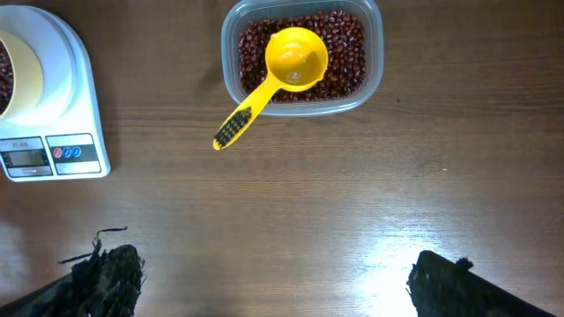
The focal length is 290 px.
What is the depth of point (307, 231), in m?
0.391
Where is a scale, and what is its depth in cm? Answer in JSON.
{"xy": [51, 139], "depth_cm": 38.1}
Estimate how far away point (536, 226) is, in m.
0.362
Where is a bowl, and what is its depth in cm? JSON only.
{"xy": [26, 66], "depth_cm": 32.0}
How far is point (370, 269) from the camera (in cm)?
39.1
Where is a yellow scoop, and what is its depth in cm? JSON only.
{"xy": [296, 49], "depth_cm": 30.2}
